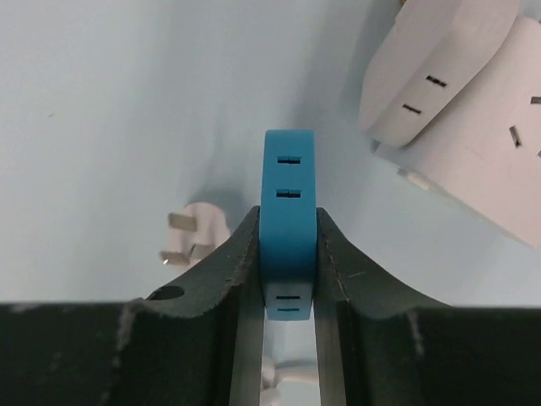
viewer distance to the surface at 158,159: 7.7 inches
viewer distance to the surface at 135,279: 8.0 inches
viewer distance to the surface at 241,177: 7.7 inches
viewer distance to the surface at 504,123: 5.2 inches
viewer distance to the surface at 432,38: 4.8 inches
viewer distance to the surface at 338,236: 4.7 inches
